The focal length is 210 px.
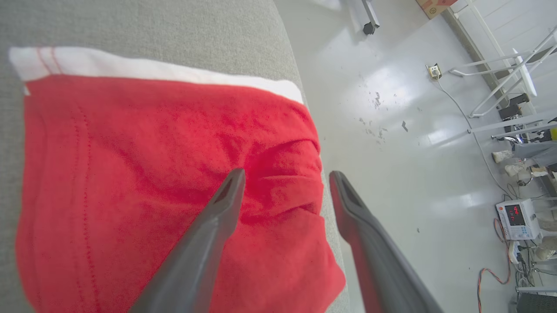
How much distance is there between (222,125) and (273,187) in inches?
1.96

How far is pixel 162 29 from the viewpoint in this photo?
0.601 ft

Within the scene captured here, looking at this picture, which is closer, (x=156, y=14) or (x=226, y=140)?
(x=226, y=140)

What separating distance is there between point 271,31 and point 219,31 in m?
0.085

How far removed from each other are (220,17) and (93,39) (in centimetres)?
12.8

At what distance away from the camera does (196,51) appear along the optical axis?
0.644ft

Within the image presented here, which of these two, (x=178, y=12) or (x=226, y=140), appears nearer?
(x=226, y=140)

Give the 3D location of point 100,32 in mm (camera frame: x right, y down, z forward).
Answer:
(-131, -90, 153)

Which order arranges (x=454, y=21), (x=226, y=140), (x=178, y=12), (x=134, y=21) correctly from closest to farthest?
(x=226, y=140)
(x=134, y=21)
(x=178, y=12)
(x=454, y=21)

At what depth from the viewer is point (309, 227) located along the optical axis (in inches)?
4.67

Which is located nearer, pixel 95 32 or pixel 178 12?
pixel 95 32

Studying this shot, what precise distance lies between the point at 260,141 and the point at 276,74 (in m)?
0.139

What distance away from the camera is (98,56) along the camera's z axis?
5.77 inches

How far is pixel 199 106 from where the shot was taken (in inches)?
5.24

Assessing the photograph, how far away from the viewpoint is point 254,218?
12.4 cm

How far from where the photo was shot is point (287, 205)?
0.120 m

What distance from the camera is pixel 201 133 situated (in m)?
0.128

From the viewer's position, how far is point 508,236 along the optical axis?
4.652 ft

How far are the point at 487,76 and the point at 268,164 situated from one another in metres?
3.352

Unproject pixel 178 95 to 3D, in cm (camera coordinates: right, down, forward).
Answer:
(-5.9, -3.5, 12.7)

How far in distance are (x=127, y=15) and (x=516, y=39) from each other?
328.7 centimetres

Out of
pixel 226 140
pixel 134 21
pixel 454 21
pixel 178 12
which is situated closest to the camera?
pixel 226 140

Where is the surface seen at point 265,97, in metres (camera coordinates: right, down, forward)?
(-0.009, -0.038, 0.142)
